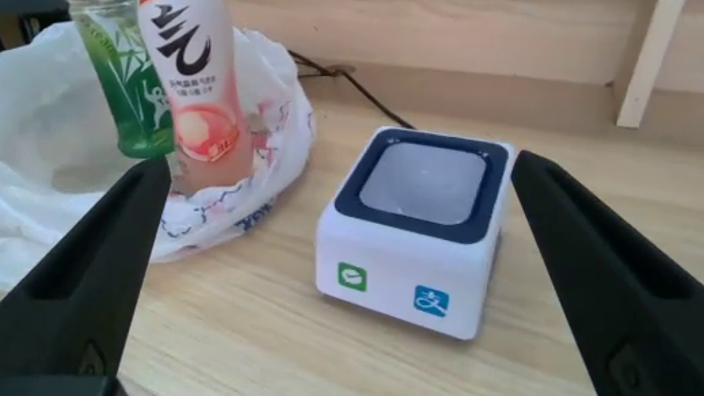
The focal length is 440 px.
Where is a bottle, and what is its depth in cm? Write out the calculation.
Position in the image: (185, 22)
Endpoints: (157, 72), (232, 52)
Apparent size = sqrt((232 - 157)^2 + (72 - 52)^2) = 78 px
Actual size ≈ 5.8 cm
Depth = focal length * actual size / apparent size = 440 * 5.8 / 78 = 32.7 cm
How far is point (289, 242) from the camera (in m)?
0.339
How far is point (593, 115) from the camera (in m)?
0.455
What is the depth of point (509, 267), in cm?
29.7
